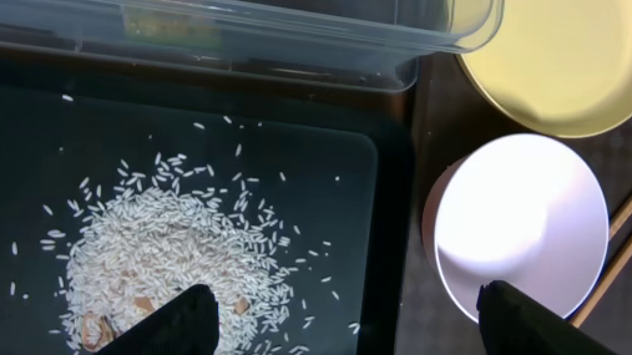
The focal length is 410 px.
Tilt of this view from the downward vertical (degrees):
10
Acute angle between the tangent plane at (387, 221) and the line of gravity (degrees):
66
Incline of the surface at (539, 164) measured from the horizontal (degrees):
65
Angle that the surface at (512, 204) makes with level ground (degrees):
12
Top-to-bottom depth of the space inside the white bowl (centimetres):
4.2
